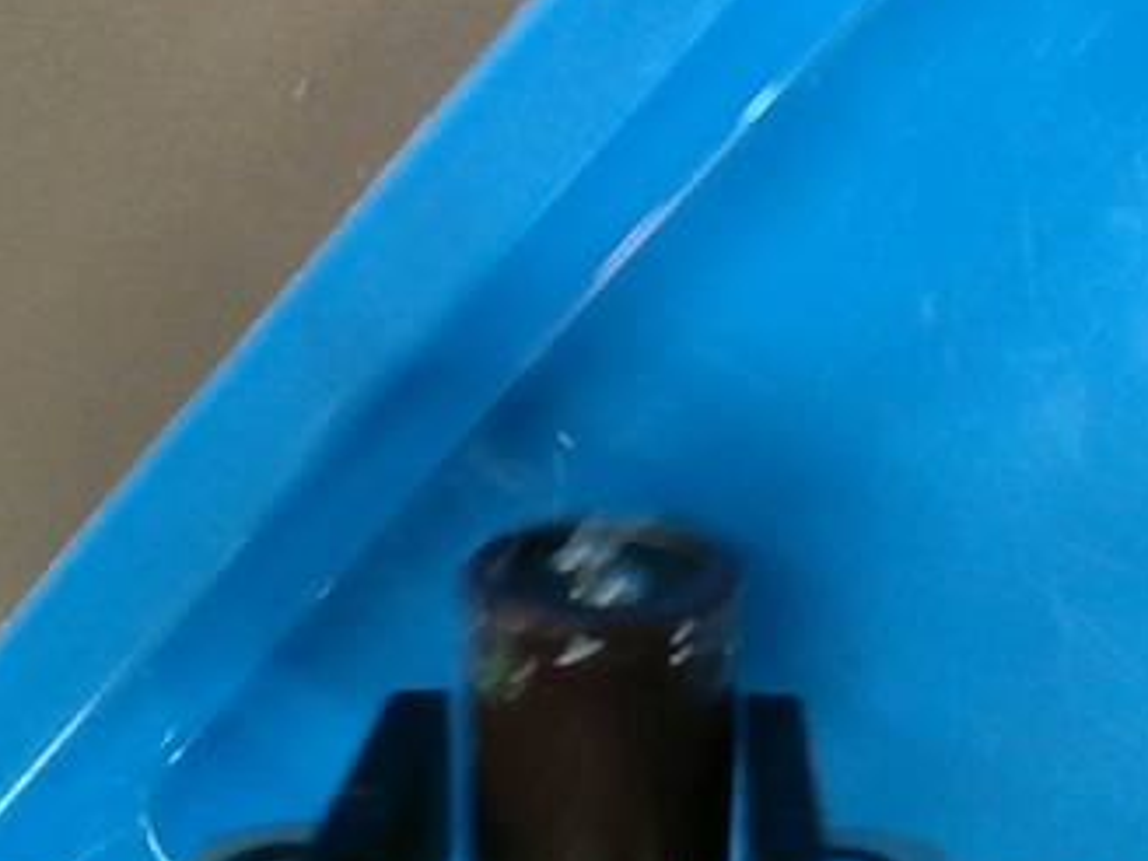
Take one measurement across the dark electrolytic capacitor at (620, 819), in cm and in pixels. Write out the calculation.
Real size ≈ 2.6 cm
Edge pixels: (477, 819), (729, 819)
Size in the image = 729 - 477 = 252 px
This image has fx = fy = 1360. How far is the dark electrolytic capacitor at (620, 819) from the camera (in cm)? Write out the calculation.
Distance = focal length * real size / size in the image = 1360 * 2.6 / 252 = 14.0 cm
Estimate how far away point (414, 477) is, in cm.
16.4
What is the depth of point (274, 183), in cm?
16.5
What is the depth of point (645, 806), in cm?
13.3
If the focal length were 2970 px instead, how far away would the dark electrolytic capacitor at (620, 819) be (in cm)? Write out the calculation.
Distance = focal length * real size / size in the image = 2970 * 2.6 / 252 = 30.6 cm
